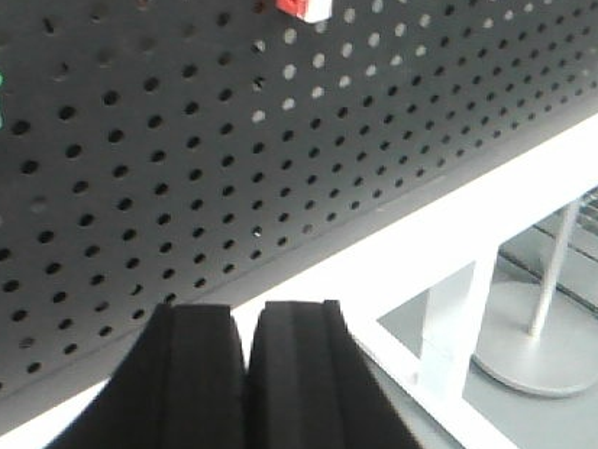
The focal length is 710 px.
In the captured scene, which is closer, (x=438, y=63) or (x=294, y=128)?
(x=294, y=128)

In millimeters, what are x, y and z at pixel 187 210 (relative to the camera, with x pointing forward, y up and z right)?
(296, 6, -47)

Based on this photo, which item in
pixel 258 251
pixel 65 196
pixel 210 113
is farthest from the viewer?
pixel 258 251

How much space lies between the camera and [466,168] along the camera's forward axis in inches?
16.97

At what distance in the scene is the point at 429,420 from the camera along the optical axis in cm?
132.1

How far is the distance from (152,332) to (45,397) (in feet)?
0.766

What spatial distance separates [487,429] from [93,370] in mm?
1083

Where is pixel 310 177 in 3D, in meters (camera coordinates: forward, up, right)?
(0.346, 0.023, 0.006)

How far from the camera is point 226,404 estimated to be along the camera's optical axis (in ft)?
0.273

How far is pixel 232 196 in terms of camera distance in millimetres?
309

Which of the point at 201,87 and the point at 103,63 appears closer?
the point at 103,63

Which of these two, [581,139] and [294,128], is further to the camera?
[581,139]

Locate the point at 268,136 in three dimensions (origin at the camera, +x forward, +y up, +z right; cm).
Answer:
(30.5, 3.8, -1.3)

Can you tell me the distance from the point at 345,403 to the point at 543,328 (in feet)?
4.774

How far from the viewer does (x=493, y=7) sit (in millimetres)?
362

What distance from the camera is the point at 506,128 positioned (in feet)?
1.421

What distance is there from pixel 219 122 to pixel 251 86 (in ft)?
0.064

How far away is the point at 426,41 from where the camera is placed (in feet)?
1.123

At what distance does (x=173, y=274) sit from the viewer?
31.3cm

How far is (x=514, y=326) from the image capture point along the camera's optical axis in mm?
1454

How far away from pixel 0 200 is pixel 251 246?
0.425 ft

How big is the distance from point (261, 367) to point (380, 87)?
0.264m

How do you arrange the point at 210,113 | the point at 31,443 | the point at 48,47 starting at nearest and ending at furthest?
the point at 48,47 → the point at 210,113 → the point at 31,443
